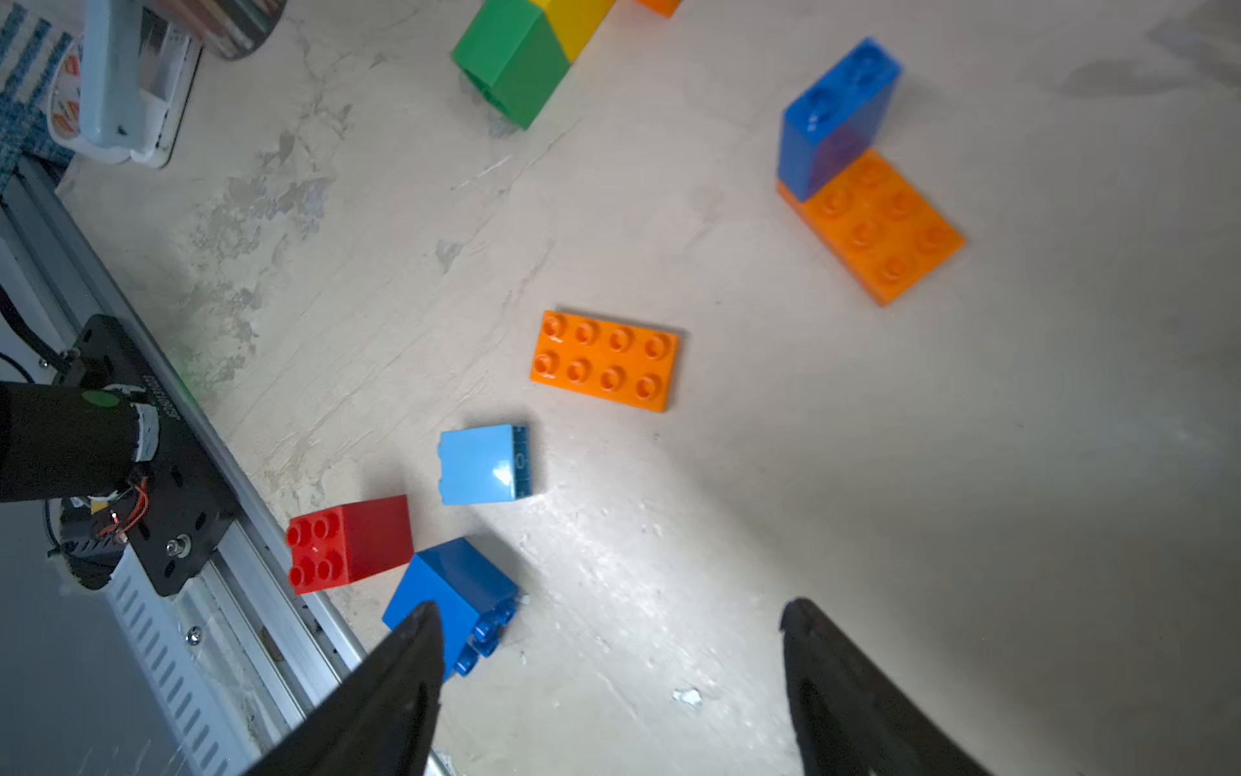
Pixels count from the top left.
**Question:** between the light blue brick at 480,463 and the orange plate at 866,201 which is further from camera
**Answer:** The light blue brick.

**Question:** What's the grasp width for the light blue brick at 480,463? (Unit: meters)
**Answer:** 0.041 meters.

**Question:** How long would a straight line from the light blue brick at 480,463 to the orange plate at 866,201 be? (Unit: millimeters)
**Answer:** 187 millimeters.

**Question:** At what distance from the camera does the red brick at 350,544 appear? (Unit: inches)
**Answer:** 7.5 inches.

